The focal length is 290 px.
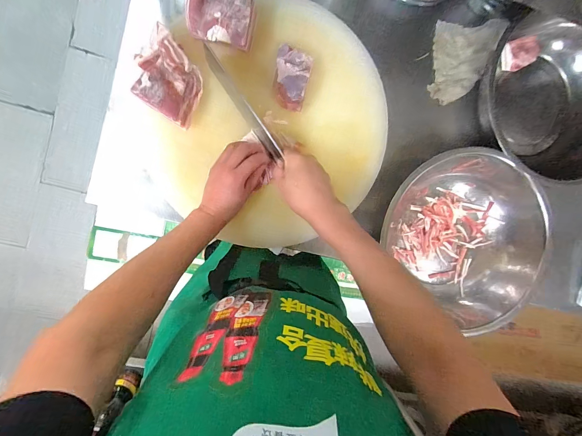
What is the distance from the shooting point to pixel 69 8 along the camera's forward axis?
118.1 cm

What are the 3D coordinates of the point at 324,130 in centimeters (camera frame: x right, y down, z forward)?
(6.4, -16.6, 54.5)

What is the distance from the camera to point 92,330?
0.966 feet

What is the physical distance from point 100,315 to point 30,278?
4.915 feet

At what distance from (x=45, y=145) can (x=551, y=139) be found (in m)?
1.823

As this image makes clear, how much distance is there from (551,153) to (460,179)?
0.938 ft

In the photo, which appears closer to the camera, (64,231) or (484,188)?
(484,188)

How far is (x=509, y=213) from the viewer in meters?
0.649

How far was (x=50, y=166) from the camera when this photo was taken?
130.3cm

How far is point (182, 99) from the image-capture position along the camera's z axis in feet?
1.547

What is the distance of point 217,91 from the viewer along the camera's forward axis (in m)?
0.517

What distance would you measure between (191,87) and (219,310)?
360mm

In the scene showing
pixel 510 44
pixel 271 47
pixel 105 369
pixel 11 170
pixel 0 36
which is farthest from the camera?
pixel 11 170

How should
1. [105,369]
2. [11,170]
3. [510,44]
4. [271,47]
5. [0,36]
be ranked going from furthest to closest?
1. [11,170]
2. [0,36]
3. [510,44]
4. [271,47]
5. [105,369]

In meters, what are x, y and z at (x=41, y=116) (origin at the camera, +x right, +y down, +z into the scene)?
(-1.085, -0.444, 1.263)

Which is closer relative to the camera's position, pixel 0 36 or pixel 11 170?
pixel 0 36

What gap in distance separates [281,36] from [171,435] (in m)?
0.580

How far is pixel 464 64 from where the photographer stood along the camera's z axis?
0.641 m

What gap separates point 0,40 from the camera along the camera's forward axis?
1.147 metres

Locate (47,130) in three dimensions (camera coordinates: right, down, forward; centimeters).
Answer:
(-106.8, -38.3, 127.3)

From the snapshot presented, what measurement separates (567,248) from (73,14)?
1.941 metres

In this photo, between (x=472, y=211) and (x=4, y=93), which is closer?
(x=472, y=211)

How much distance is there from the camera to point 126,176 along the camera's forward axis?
134.9cm
